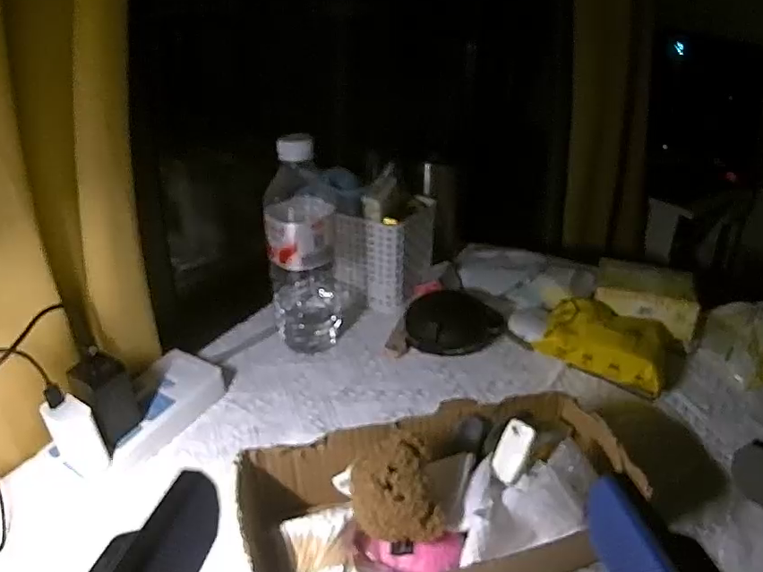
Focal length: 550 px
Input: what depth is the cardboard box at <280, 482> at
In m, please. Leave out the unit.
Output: 0.384
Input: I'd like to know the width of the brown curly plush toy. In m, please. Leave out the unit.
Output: 0.047
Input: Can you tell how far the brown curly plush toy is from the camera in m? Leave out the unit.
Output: 0.329
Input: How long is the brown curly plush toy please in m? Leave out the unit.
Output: 0.068
